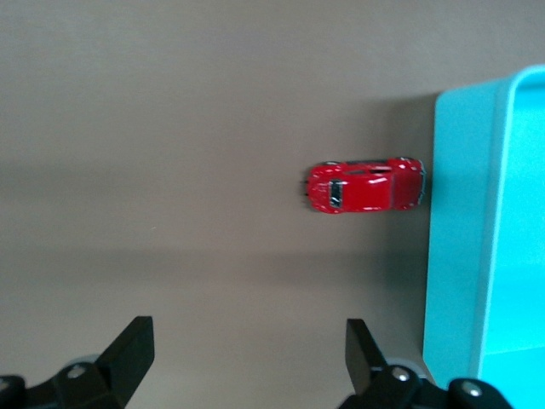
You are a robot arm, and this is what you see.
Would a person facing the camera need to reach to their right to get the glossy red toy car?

no

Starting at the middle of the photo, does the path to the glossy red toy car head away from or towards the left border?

away from

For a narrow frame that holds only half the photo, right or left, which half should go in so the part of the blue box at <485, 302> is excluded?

left

